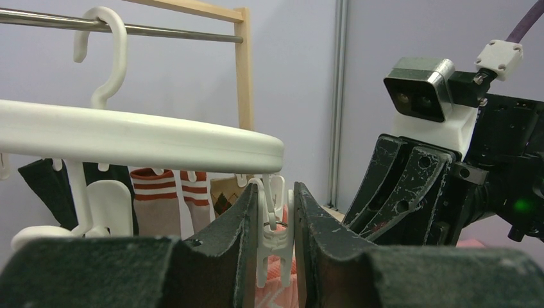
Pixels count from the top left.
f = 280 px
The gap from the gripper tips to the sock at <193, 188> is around 0.329 m.
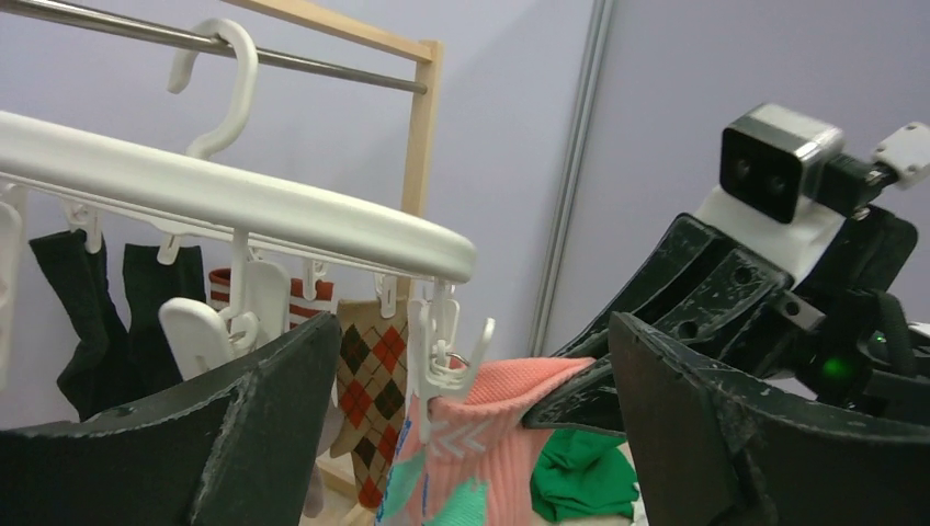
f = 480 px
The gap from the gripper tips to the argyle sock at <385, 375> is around 0.303 m.
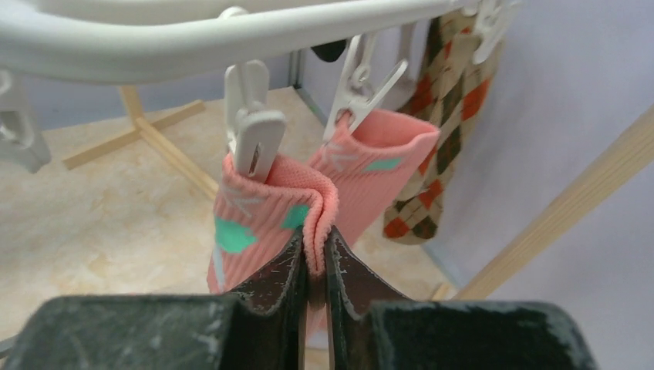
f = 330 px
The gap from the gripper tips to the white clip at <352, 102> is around 0.061 m.
